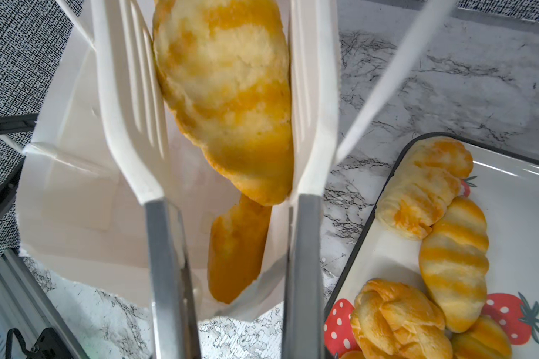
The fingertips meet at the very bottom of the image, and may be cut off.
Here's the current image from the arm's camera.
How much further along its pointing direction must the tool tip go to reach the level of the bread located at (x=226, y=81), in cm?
5

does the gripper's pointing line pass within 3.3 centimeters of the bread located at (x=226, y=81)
no

